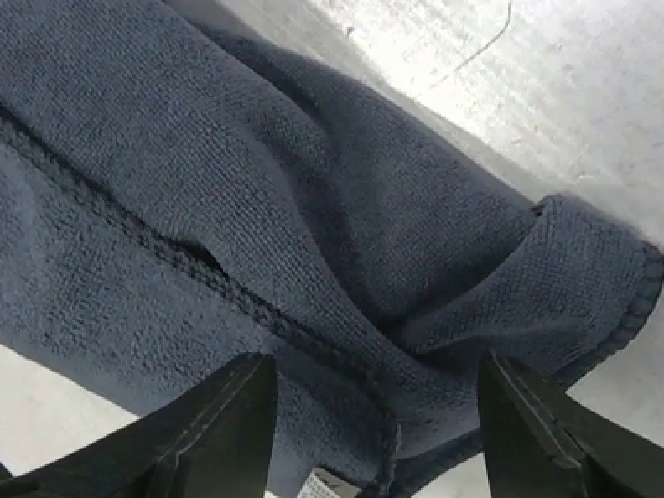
Question: Point (x=498, y=197) nearer to the lens than point (x=29, y=478)? (yes/no)
Answer: no

Question: Point (x=207, y=428) and point (x=181, y=327): which one is nearer to the camera?
Answer: point (x=207, y=428)

Question: Judging from the image, how far is point (x=181, y=327) from point (x=498, y=197)? [cm]
Answer: 8.6 centimetres

Question: please estimate depth for point (x=654, y=205)
[cm]
Answer: 16.1 centimetres

Question: Please compute the straight-line distance between point (x=29, y=478) and point (x=451, y=32). [cm]
Answer: 14.1 centimetres

Question: How far from the camera would you say point (x=495, y=336) is? [cm]
Answer: 15.4 centimetres

